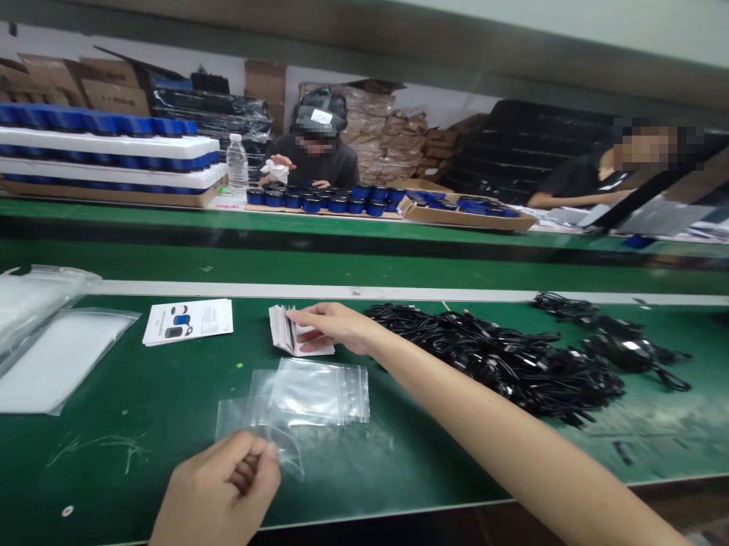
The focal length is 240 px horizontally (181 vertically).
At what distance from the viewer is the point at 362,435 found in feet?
0.830

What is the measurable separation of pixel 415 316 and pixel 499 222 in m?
0.675

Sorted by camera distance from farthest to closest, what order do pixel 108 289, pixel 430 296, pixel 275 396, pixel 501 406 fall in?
pixel 430 296
pixel 108 289
pixel 275 396
pixel 501 406

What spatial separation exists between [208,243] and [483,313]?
87.3 centimetres

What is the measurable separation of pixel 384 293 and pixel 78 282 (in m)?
0.496

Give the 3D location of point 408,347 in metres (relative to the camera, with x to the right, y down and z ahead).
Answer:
(0.040, 0.096, 0.248)

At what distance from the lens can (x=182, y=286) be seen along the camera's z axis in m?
0.343

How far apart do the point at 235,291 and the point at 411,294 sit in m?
0.318

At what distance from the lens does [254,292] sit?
0.370 metres

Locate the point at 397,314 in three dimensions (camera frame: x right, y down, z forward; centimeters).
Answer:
(5.1, 9.0, 41.1)

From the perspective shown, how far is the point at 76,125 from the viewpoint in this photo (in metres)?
0.407

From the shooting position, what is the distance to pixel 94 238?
476 millimetres

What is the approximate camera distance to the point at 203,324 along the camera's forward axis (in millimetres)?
289

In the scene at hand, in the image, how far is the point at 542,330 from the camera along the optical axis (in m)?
0.499

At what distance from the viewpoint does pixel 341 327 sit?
258 mm

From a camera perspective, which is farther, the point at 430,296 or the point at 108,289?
the point at 430,296

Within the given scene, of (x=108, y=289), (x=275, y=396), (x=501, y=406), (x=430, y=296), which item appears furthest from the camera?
(x=430, y=296)

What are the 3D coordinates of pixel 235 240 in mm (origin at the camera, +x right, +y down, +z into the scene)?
(-557, -192, 944)

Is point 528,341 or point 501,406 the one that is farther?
point 528,341

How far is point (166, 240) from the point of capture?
603 millimetres

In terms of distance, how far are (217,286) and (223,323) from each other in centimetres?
10.4

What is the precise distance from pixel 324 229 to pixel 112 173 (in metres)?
0.605
